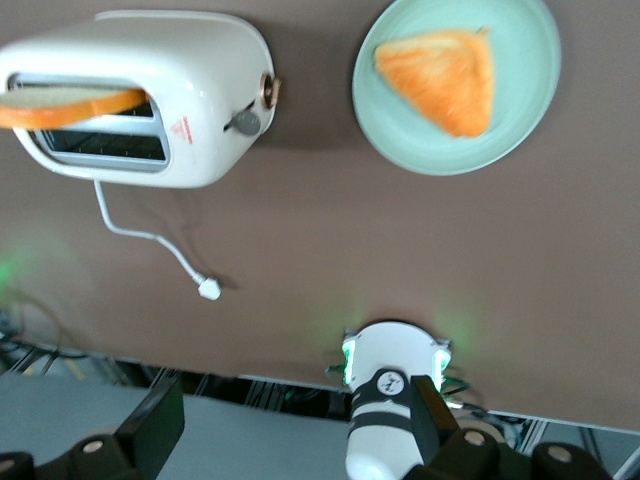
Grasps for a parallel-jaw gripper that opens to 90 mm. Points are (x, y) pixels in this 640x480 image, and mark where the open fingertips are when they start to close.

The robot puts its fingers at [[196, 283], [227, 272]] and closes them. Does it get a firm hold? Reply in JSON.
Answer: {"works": true}

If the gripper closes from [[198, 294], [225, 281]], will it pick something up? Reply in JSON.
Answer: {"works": false, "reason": "off_balance"}

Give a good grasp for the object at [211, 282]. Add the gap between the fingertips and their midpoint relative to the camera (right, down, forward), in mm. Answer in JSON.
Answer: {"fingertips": [[175, 257], [195, 249]], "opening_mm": 50, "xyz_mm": [-238, 22, 658]}

